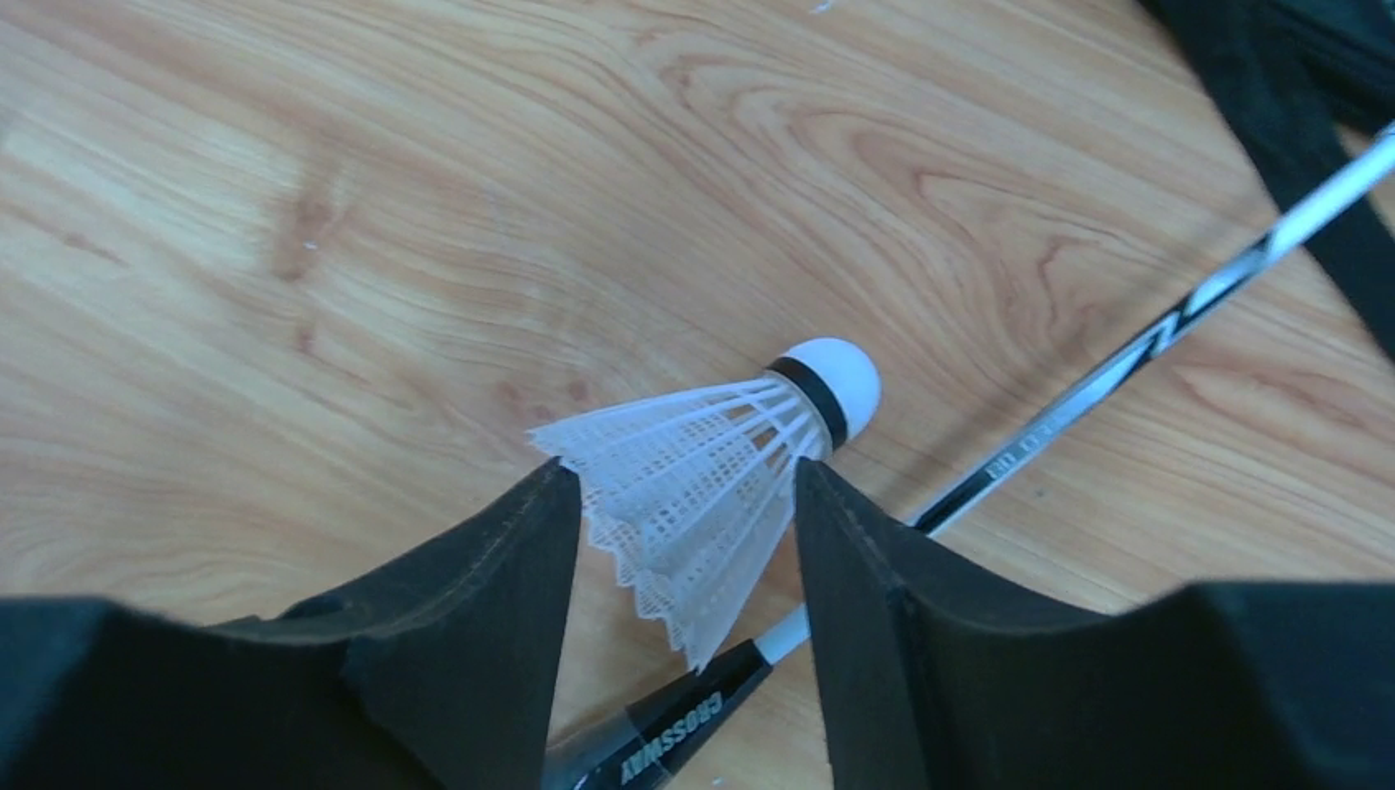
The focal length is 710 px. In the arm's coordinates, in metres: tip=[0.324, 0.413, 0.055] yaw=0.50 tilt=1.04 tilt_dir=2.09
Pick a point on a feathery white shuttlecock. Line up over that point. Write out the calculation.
Feathery white shuttlecock: at (680, 460)
Spot straight below the gripper: (663, 476)
Error right in the picture: about 0.003 m
Error up in the picture: about 0.003 m
Picture right, in the arm's axes = (cos(yaw), sin(yaw)) = (cos(0.50), sin(0.50)) = (0.878, 0.479)
Picture up, in the arm's axes = (-sin(yaw), cos(yaw)) = (-0.479, 0.878)
Move = error right * picture right + error up * picture up = 0.003 * (0.878, 0.479) + 0.003 * (-0.479, 0.878) = (0.001, 0.004) m
Target = tip + move = (0.324, 0.413) + (0.001, 0.004) = (0.325, 0.417) m
Length of the move = sqrt(0.001^2 + 0.004^2) = 0.004 m
Lined up to begin with (within 0.02 m)? 0.004 < 0.02, so yes
